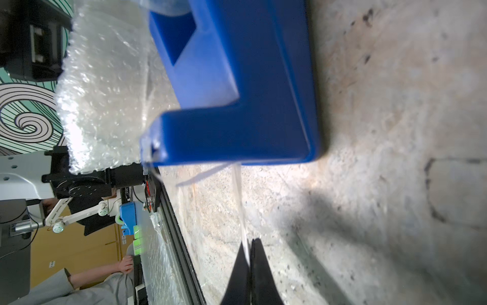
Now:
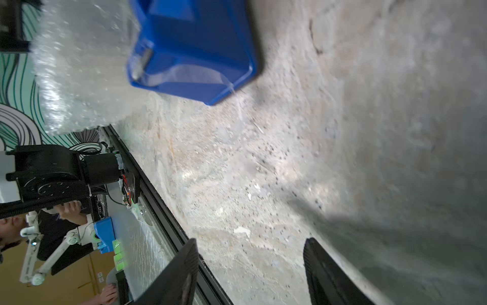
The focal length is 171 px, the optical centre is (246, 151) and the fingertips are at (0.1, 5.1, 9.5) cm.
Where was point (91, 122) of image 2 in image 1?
[114, 163]
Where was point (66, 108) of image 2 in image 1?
[88, 151]
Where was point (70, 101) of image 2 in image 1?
[93, 145]
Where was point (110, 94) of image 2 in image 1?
[135, 135]
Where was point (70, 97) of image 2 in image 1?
[93, 141]
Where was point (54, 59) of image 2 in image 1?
[77, 106]
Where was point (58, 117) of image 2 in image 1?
[81, 157]
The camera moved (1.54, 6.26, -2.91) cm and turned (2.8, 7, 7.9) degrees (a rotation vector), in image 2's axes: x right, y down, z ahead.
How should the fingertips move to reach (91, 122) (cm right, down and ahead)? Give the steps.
In image 1: (114, 163)
Lens distortion: small
Corrected for the turn = (114, 163) rotated by (-2.8, -7, -7.9) degrees = (80, 195)
Parallax in y = 195 - 122 = 73 px
Pixels from centre = 195 - 151 = 44 px
Depth = (focal length * move down - pixels from centre * move ahead) / parallax = (171 * 6.26 - 44 * (-2.91)) / 73 = (1070.46 - (-128.04)) / 73 = 1198.5 / 73 = 16.4 cm
Right of the camera ~ -14.9 cm
Down from the camera ~ -2.5 cm
From the fingertips = (right, down, depth) - fingertips = (-14.9, -2.5, 16.4) - (0.1, 5.1, 9.5) = (-15.0, -7.6, 6.9) cm
Is that point where the fingertips would close? no
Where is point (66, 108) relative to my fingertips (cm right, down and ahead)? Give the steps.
In image 1: (88, 151)
Lens distortion: small
Corrected for the turn = (88, 151) rotated by (-2.8, -7, -7.9) degrees = (46, 186)
Parallax in y = 186 - 108 = 78 px
Pixels from centre = 186 - 151 = 35 px
Depth = (focal length * move down - pixels from centre * move ahead) / parallax = (171 * 6.26 - 35 * (-2.91)) / 78 = (1070.46 - (-101.85)) / 78 = 1172.31 / 78 = 15.0 cm
Right of the camera ~ -15.9 cm
Down from the camera ~ -3.4 cm
From the fingertips = (right, down, depth) - fingertips = (-15.9, -3.4, 15.0) - (0.1, 5.1, 9.5) = (-16.0, -8.5, 5.5) cm
Is that point where the fingertips would close? no
